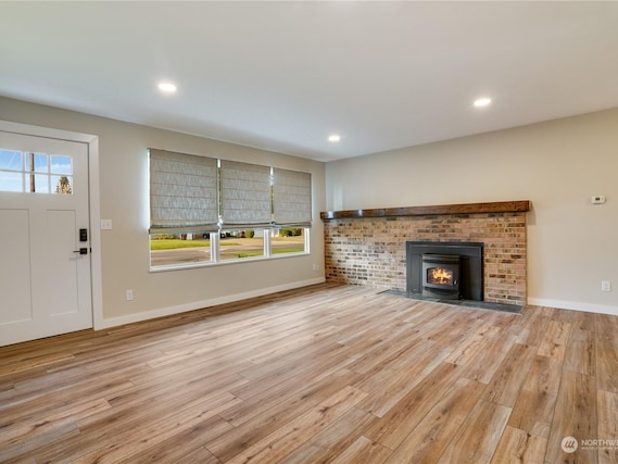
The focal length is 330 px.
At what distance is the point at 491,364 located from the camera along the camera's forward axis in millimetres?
2717

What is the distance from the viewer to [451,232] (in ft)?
16.9

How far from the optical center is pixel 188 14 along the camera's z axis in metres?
2.01

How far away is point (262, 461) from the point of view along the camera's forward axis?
1.60 meters

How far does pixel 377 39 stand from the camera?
7.76 ft

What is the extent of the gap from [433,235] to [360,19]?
3830 millimetres

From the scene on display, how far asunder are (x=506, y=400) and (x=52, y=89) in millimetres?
4440

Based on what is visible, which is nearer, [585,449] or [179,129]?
[585,449]

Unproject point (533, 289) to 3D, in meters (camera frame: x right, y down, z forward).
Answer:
(3.03, 0.78, 4.60)

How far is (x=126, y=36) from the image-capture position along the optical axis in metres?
2.20

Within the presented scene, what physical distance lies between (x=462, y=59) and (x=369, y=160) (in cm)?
342

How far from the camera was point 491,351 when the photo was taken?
2.99 meters

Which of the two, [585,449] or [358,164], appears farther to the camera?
[358,164]

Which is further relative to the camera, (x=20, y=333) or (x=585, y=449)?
(x=20, y=333)

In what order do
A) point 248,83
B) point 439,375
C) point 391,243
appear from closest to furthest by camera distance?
point 439,375, point 248,83, point 391,243

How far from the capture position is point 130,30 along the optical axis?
215cm

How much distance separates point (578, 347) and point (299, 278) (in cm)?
398

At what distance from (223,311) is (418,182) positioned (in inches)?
146

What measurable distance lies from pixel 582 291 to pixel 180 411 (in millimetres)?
4784

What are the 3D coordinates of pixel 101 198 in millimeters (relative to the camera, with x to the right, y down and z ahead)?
(-2393, -388, 3686)

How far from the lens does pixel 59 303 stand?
11.1 feet

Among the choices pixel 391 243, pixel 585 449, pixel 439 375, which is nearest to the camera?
pixel 585 449

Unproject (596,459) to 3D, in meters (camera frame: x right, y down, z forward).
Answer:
(1.38, 1.09, 1.65)
